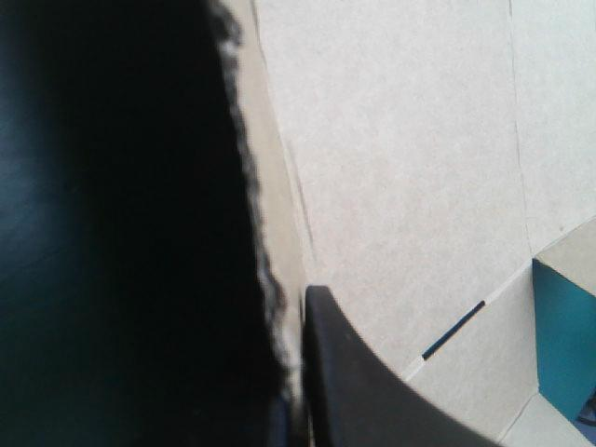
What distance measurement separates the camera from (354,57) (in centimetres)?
18.0

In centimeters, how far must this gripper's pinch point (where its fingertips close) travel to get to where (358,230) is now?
7.8

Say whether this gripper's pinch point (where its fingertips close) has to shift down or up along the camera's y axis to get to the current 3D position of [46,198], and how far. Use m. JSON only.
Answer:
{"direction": "up", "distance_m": 0.032}

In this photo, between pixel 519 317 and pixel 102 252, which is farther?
pixel 519 317

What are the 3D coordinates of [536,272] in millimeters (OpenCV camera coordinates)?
(161, 48, 308)

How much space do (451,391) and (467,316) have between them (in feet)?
0.137

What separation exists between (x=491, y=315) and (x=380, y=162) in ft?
0.466

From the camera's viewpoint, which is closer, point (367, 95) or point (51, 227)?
point (51, 227)

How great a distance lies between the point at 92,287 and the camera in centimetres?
12.2

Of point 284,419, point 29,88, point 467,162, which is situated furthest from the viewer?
point 467,162

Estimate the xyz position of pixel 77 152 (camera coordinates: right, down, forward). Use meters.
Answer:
(-0.054, -0.012, 0.117)

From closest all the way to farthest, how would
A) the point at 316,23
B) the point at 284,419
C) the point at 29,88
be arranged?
the point at 284,419 → the point at 29,88 → the point at 316,23

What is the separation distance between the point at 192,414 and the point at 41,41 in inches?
3.63

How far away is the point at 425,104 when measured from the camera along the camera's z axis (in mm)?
213

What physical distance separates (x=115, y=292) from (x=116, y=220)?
2.0 cm

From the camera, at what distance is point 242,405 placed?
68 mm

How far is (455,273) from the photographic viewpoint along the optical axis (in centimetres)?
24.6

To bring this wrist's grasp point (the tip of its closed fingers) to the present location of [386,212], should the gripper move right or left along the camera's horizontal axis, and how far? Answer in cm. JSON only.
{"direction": "right", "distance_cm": 3.9}

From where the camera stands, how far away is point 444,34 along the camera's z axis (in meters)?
0.218

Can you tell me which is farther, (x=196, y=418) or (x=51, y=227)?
(x=51, y=227)

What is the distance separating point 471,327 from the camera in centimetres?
26.2

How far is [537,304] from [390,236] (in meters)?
0.172

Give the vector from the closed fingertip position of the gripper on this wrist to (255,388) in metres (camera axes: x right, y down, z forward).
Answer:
(-0.008, -0.002, -0.047)

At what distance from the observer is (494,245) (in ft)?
0.887

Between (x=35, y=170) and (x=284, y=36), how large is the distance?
0.088 m

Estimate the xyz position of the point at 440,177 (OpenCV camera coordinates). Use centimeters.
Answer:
(7.2, -1.1, 22.8)

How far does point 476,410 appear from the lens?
27.6cm
